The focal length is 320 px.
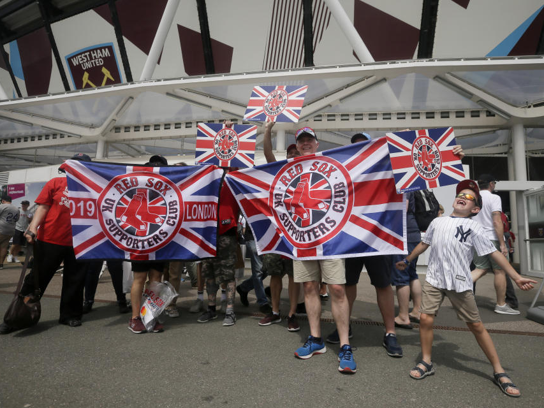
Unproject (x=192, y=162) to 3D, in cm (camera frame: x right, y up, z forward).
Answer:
(-361, 191, 1485)

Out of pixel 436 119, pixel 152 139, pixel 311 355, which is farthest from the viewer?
pixel 152 139

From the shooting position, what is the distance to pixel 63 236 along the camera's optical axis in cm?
384

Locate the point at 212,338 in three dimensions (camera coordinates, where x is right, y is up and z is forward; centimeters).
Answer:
(-60, -136, 327)

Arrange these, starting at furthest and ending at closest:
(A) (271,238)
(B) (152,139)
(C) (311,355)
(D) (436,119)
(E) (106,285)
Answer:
(B) (152,139), (D) (436,119), (E) (106,285), (A) (271,238), (C) (311,355)

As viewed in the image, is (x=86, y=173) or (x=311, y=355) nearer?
(x=311, y=355)

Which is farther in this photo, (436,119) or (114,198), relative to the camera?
(436,119)

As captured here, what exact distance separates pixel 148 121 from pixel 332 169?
17.9 m

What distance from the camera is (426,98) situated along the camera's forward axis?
48.7 feet

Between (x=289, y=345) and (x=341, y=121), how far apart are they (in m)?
15.3

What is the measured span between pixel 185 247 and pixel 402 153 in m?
2.60

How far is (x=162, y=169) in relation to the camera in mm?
3912

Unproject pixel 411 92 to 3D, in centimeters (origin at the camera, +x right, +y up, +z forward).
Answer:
(635, 508, 1452)

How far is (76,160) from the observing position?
3.92 metres

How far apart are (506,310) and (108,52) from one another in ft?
68.8

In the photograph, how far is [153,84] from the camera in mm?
14223

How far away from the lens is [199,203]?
3.96m

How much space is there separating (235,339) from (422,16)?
1612 centimetres

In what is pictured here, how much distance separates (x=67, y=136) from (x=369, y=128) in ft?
61.0

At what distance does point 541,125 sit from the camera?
14537 millimetres

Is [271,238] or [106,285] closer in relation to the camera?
[271,238]

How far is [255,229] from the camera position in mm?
3671

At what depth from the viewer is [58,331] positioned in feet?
11.6
